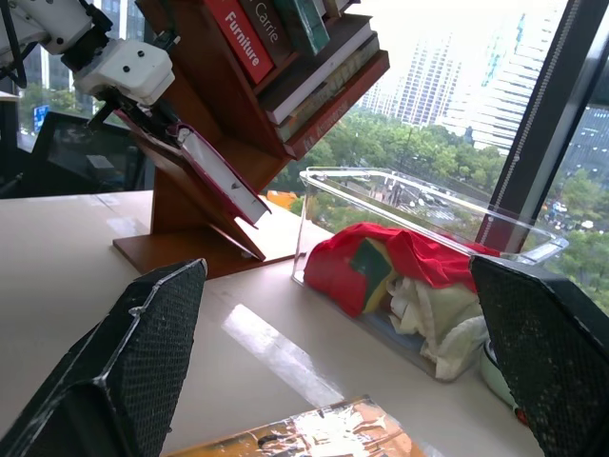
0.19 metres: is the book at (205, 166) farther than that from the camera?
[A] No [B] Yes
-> B
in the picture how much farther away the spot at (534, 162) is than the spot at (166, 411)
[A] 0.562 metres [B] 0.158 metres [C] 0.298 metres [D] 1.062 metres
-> A
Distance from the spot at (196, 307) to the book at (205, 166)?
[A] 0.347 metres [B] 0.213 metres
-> A
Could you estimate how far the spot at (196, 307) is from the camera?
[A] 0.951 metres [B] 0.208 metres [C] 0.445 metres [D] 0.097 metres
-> D
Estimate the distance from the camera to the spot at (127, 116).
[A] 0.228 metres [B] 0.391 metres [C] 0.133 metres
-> B
